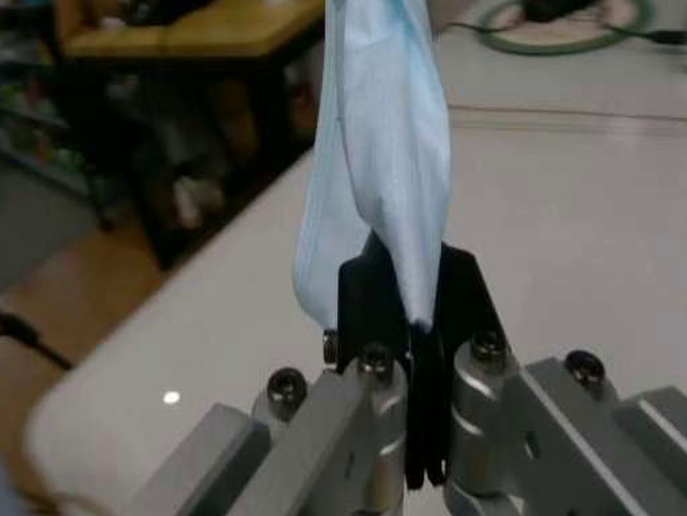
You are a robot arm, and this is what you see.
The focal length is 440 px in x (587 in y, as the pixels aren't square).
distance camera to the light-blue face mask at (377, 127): 112 mm.
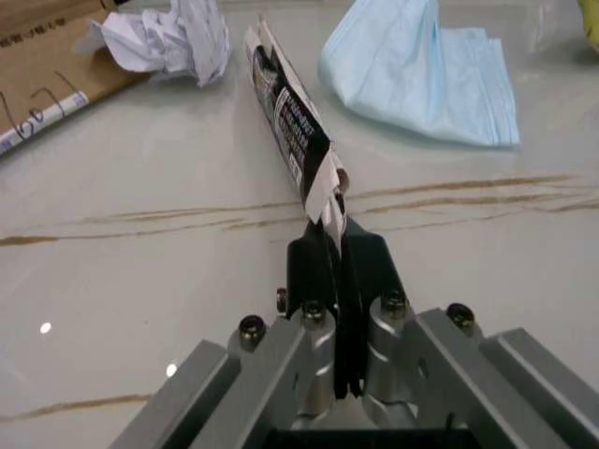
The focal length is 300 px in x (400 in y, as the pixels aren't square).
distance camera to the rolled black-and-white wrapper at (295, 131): 146 mm.
